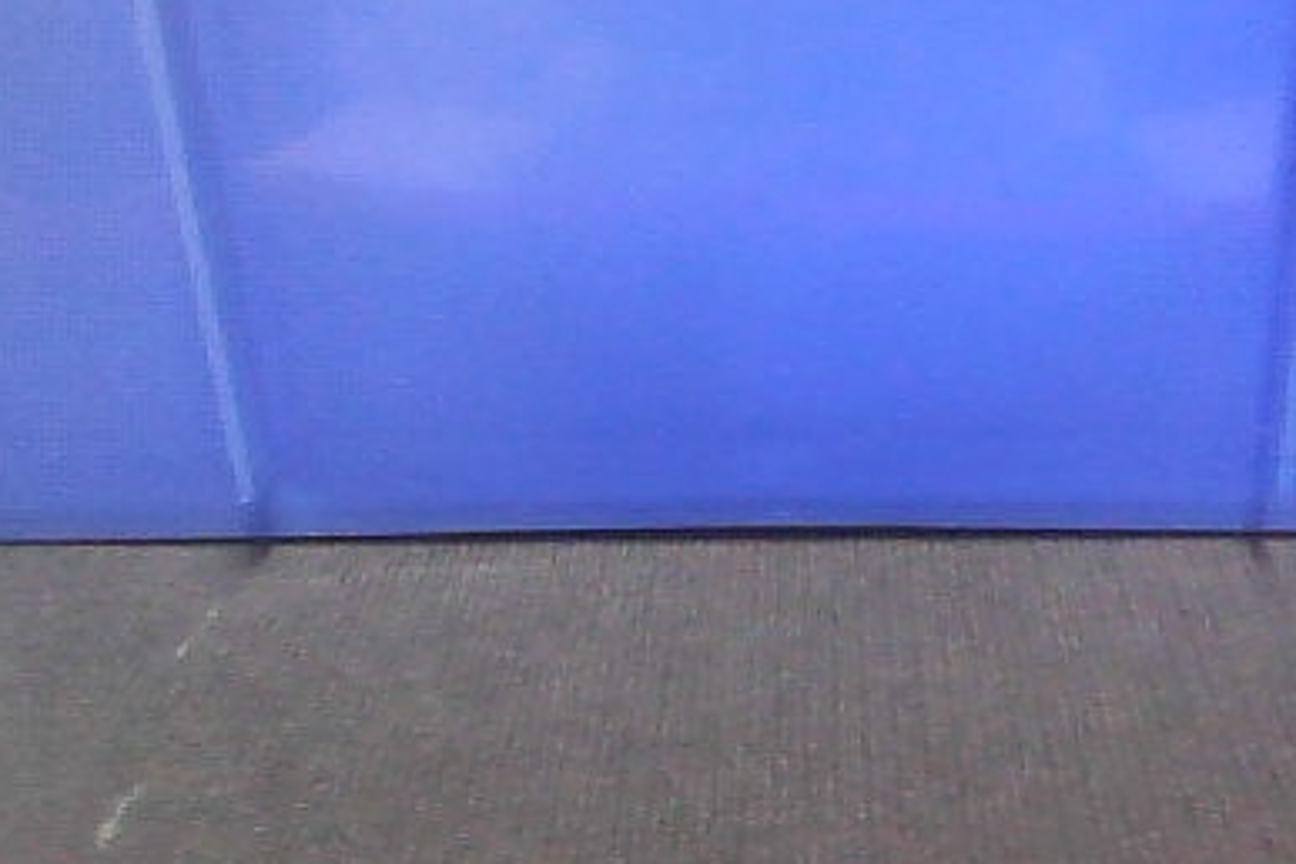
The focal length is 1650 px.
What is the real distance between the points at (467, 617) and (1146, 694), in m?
0.123
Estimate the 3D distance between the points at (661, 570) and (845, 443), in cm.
4.4
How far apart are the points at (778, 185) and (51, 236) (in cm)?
13.4
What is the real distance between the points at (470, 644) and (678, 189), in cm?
9.1
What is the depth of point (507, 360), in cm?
30.2
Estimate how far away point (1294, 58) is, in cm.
27.7
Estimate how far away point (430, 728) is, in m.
0.277
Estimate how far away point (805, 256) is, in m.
0.292
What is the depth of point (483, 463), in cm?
31.4
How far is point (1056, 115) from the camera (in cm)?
28.0
